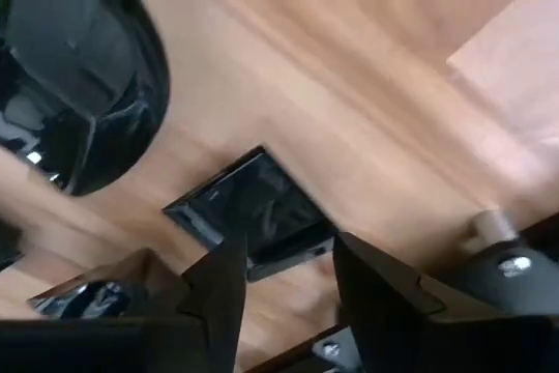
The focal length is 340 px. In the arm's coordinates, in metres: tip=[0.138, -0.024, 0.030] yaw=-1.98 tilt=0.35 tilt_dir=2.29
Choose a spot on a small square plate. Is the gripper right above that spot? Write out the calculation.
Small square plate: at (252, 211)
Going straight down, the gripper lands at: (303, 162)
Error right in the picture ≈ -0.020 m
Error up in the picture ≈ -0.019 m
Picture right, in the arm's axes = (cos(yaw), sin(yaw)) = (cos(-1.98), sin(-1.98)) = (-0.398, -0.917)
Picture up, in the arm's axes = (-sin(yaw), cos(yaw)) = (0.917, -0.398)
Move = error right × picture right + error up × picture up = -0.020 × (-0.398, -0.917) + (-0.019) × (0.917, -0.398) = (-0.009, 0.026) m
Target = tip + move = (0.138, -0.024) + (-0.009, 0.026) = (0.129, 0.002) m
Length of the move = √((-0.009)² + 0.026²) = 0.028 m
Lined up (within 0.02 m)? 0.028 ≥ 0.02, so no
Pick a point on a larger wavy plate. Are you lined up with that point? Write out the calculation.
Larger wavy plate: at (81, 93)
Going straight down, the gripper lands at: (303, 162)
Error right in the picture ≈ -0.073 m
Error up in the picture ≈ 0.039 m
Picture right, in the arm's axes = (cos(yaw), sin(yaw)) = (cos(-1.98), sin(-1.98)) = (-0.398, -0.917)
Picture up, in the arm's axes = (-sin(yaw), cos(yaw)) = (0.917, -0.398)
Move = error right × picture right + error up × picture up = -0.073 × (-0.398, -0.917) + 0.039 × (0.917, -0.398) = (0.065, 0.051) m
Target = tip + move = (0.138, -0.024) + (0.065, 0.051) = (0.203, 0.027) m
Length of the move = √(0.065² + 0.051²) = 0.083 m
Lined up (within 0.02 m)? 0.083 ≥ 0.02, so no
